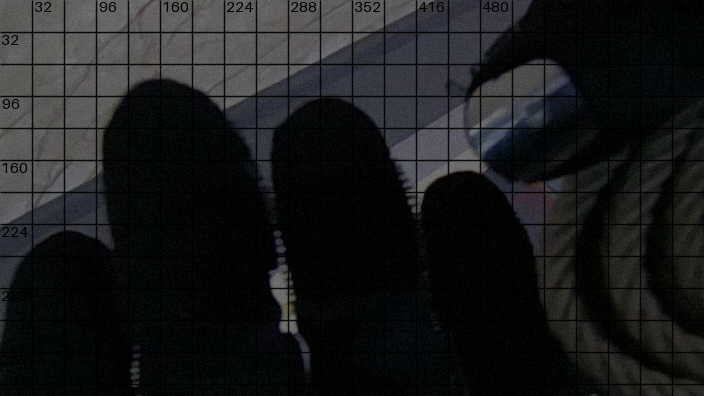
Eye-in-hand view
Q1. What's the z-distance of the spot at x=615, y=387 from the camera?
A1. roughly 3.6in

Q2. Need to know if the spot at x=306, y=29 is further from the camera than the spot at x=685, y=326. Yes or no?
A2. yes

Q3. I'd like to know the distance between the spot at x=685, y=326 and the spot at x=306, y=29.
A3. roughly 15.3in

